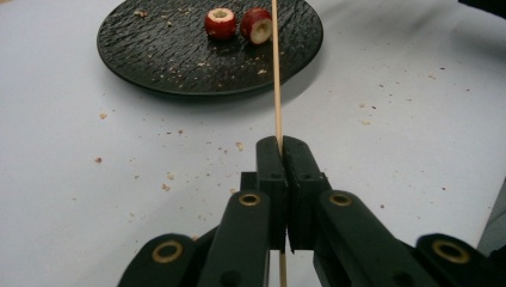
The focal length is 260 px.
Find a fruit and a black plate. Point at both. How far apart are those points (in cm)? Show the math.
Fruit: at (220, 23), depth ≈ 23.9 cm
Black plate: at (162, 55), depth ≈ 23.2 cm
Difference across the image ≈ 6.0 cm
Depth difference = 23.9 − 23.2 = 0.7 cm
Total distance = √(difference across the image² + depth difference²) = √(6.0² + 0.7²) = 6.0 cm
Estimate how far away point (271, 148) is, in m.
0.10
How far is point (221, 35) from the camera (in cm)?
24.6
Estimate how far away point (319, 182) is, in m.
0.07
